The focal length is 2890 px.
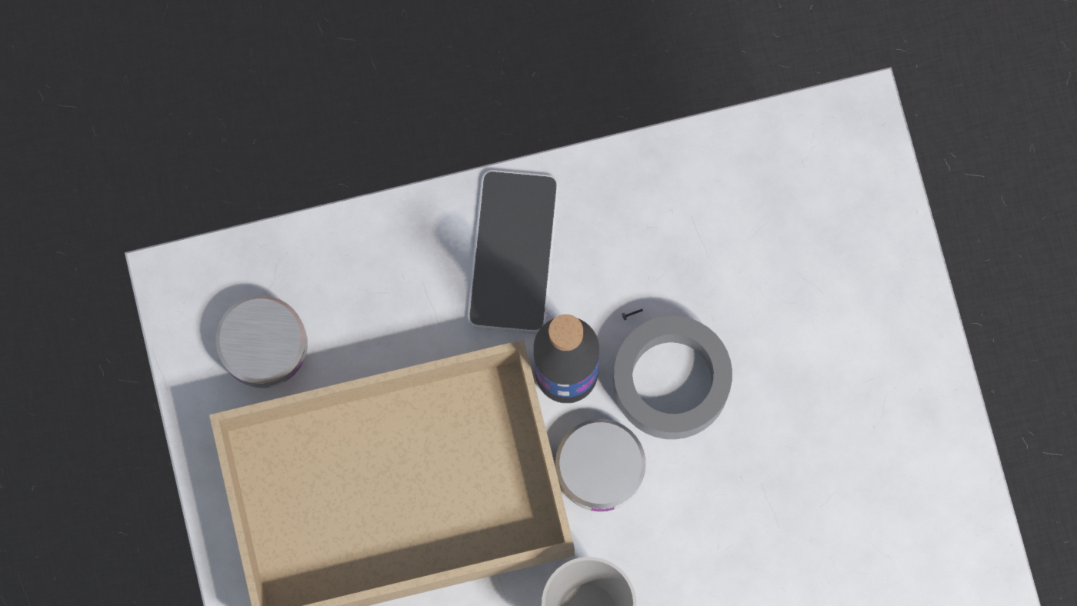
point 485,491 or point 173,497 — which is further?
point 173,497

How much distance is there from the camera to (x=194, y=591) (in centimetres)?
351.1

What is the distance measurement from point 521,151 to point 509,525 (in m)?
0.965

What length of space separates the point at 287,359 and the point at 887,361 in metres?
0.570

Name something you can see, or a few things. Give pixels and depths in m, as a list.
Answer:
- can (600, 464): 2.705 m
- bottle (566, 359): 2.581 m

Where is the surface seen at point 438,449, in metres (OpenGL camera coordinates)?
(-0.095, -0.139, -2.742)

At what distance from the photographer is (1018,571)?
2.717 m

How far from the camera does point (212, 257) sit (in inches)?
109.50

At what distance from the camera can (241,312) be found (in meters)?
2.736

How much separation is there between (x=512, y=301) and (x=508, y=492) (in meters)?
0.183

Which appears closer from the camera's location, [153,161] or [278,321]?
[278,321]

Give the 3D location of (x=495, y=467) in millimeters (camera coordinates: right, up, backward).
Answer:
(-41, -156, -2738)

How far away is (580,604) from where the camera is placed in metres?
2.712

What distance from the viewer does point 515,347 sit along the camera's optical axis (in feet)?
8.811

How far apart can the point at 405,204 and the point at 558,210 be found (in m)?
0.148

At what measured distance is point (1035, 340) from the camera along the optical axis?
3.555 meters

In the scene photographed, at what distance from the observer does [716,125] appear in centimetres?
279.9
